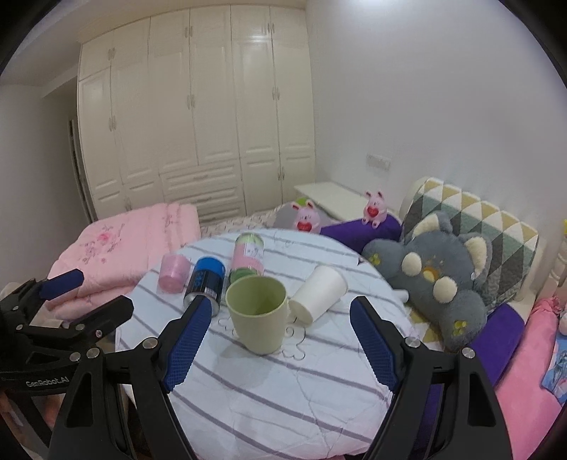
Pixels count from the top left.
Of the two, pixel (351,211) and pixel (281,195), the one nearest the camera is pixel (351,211).
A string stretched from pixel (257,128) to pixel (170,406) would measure 2.16m.
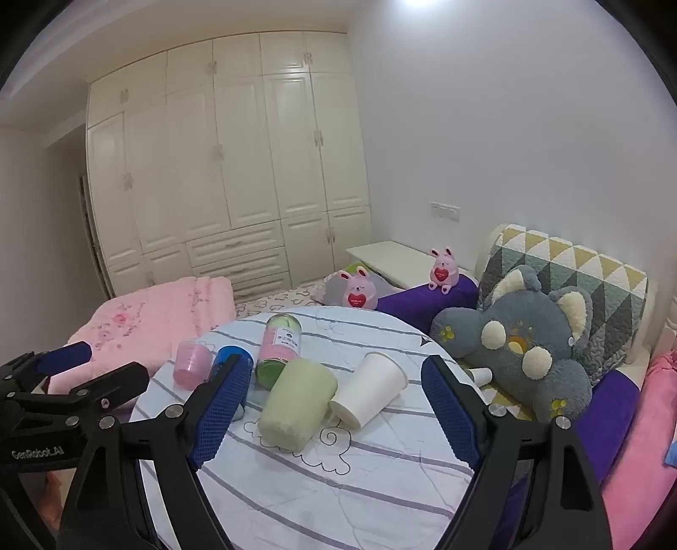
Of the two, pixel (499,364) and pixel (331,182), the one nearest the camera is pixel (499,364).
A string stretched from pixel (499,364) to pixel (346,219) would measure 1.80m.
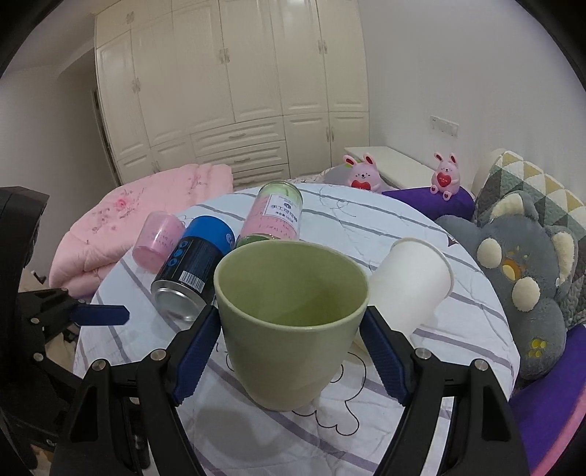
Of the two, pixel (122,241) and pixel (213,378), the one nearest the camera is pixel (213,378).
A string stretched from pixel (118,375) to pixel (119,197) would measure 1.39m.
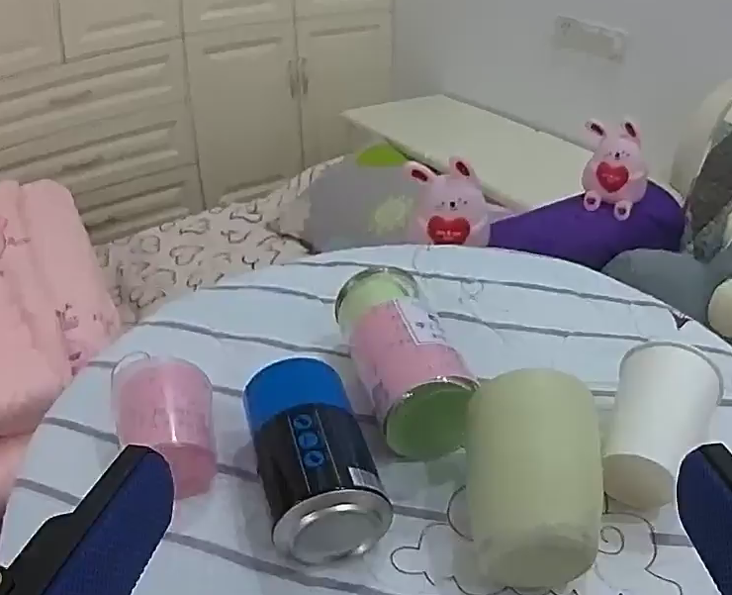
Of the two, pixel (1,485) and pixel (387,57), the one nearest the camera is pixel (1,485).
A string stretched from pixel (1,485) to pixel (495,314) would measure 0.68m.
